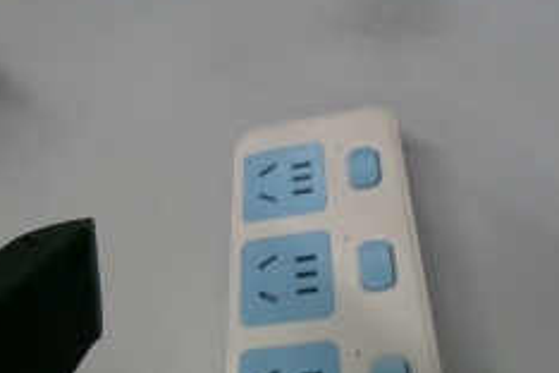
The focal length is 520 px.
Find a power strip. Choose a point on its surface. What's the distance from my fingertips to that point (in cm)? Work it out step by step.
Where the fingertips would meet: pixel (336, 226), depth: about 11.2 cm
Power strip: pixel (328, 304), depth: about 17.9 cm
Forward = object depth - fingertip depth = 17.9 - 11.2 = 6.7 cm
Right of the fingertips: about 0.3 cm
Down from the fingertips: about 3.1 cm
Distance = sqrt(forward^2 + right^2 + down^2) = sqrt(6.7^2 + 0.3^2 + 3.1^2) = 7.4 cm
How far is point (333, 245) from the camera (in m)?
0.19
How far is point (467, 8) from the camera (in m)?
0.28
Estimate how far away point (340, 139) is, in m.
0.21
